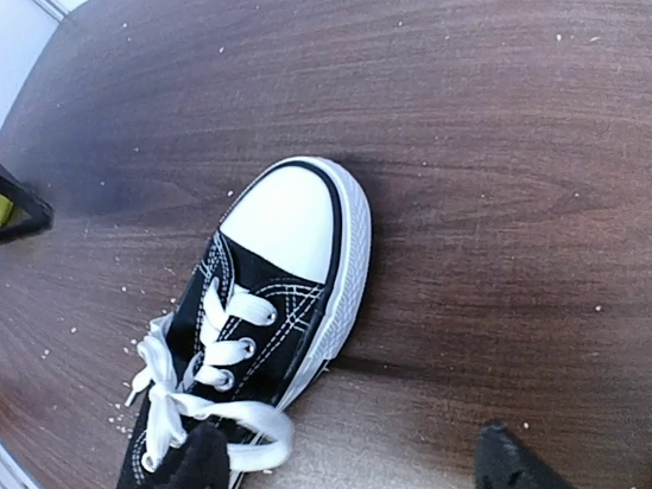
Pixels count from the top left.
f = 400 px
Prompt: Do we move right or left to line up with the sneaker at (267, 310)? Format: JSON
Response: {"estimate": "left"}

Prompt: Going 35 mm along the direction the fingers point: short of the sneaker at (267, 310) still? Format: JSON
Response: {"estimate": true}

